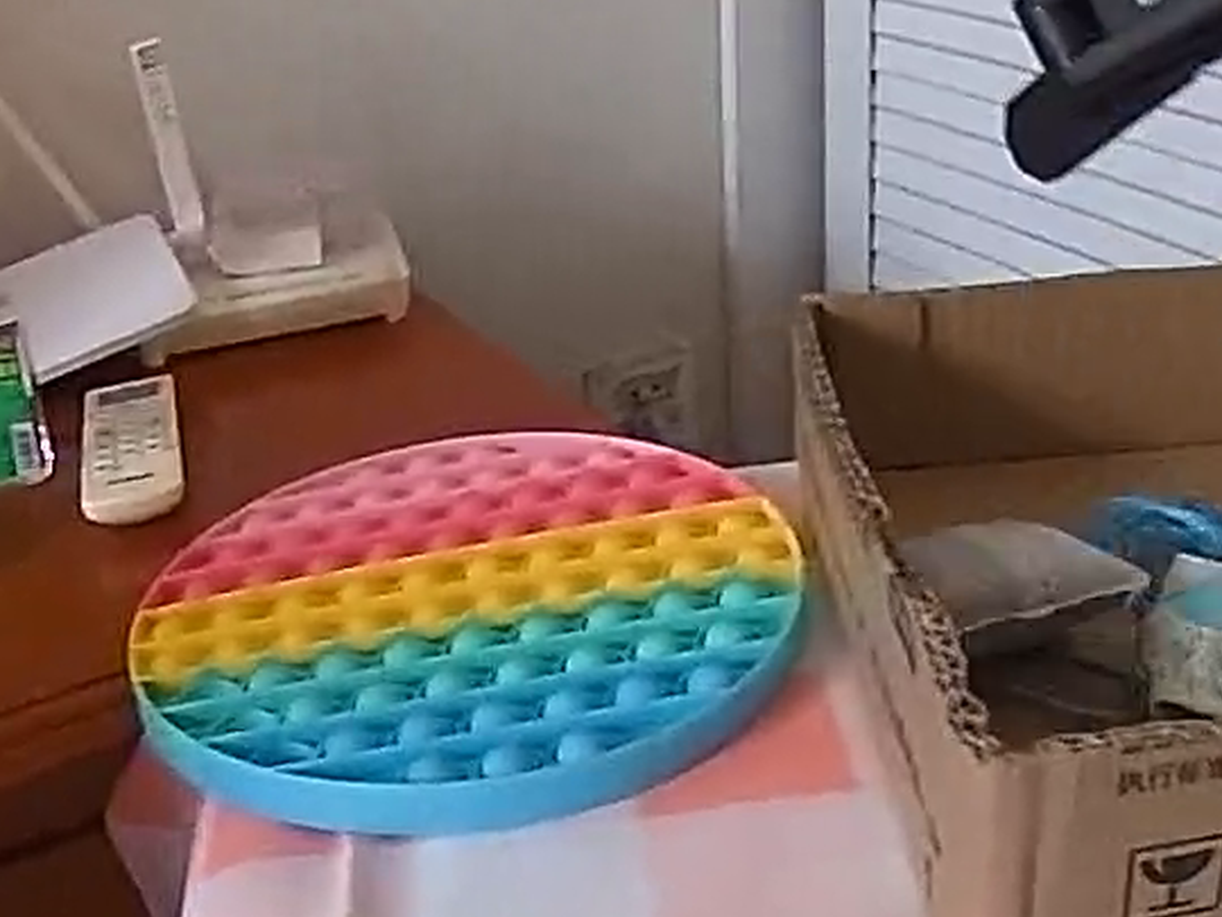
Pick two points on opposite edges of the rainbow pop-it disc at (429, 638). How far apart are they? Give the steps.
Real span ≈ 19.1 cm
Opposite edges: (130, 672), (802, 597)
Apparent span = sqrt((802 - 130)^2 + (672 - 597)^2) = 676 px
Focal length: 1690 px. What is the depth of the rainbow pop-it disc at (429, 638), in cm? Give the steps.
Distance from the camera = focal length * real span / apparent span = 1690 * 19.1 / 676 = 47.8 cm
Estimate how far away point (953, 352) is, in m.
0.523
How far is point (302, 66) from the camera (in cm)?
90.8
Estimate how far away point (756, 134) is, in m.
1.101
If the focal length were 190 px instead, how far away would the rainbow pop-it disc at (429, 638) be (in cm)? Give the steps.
Distance from the camera = focal length * real span / apparent span = 190 * 19.1 / 676 = 5.4 cm
